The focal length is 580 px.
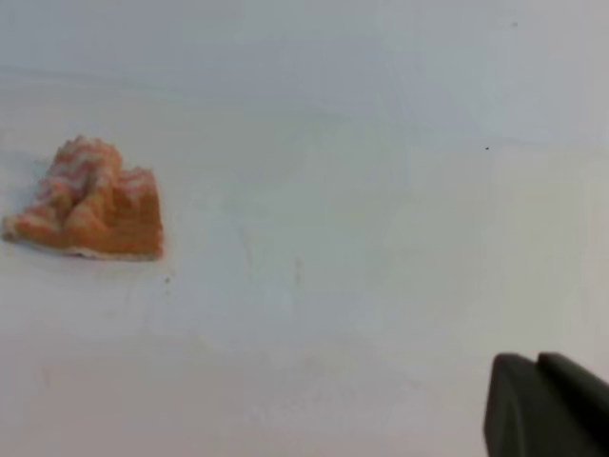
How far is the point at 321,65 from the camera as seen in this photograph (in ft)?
1.783

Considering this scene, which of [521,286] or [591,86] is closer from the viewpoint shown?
[521,286]

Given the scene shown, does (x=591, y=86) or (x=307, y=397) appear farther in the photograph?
(x=591, y=86)

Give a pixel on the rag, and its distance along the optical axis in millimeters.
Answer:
(91, 200), 365 millimeters

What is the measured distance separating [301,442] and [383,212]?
22.0 centimetres

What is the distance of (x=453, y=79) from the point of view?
554 mm

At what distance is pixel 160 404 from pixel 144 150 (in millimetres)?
231

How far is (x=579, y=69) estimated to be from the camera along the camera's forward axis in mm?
549

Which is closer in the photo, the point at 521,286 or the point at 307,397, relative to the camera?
the point at 307,397

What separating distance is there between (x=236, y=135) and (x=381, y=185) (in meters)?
0.132

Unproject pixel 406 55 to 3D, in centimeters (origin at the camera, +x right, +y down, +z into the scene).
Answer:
(10.4, -17.6, 53.9)

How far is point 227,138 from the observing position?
0.494 meters

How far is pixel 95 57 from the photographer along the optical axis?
21.02 inches

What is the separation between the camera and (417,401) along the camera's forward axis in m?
0.322

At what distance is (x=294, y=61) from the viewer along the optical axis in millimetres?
542

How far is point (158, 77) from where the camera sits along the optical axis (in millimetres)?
541

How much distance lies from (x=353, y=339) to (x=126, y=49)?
14.00 inches

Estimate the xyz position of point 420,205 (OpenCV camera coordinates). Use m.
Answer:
(0.103, -0.033, 0.476)
